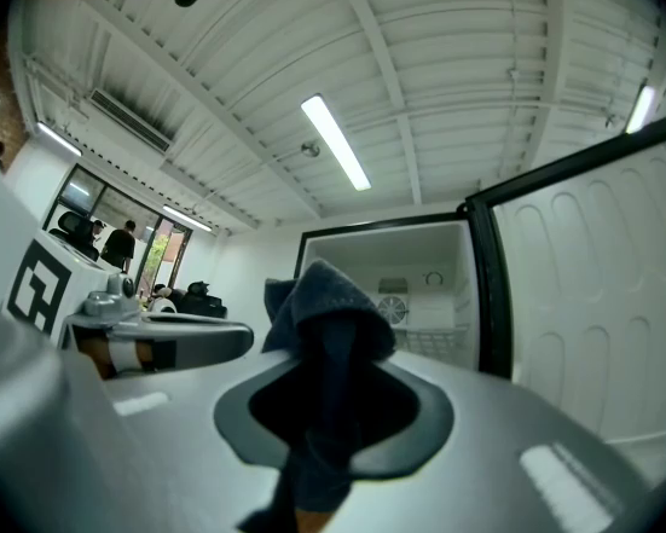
**quick q: the spot at 322,206 farther from cam than the spot at 444,103? Write 1 for yes and 0 for no.**
1

**camera to the spot at 324,214 distance pls
Measure in feet.**
That's 11ft.

**distance from the spot at 441,103 to the spot at 381,193? Measure in feet.**
Roughly 5ft.

**6ft: is the spot at 296,200 farther than that from the camera? Write 1 for yes and 0 for no.**
1

**If you measured straight from the spot at 208,265 to the spot at 324,214 with a ruler, what would you get? Measure in feet.**
Approximately 11ft.

**the depth at the spot at 441,103? Measure in feet.**
About 4ft.

**the depth at the spot at 208,265? Measure in feet.**
The depth is 14ft.

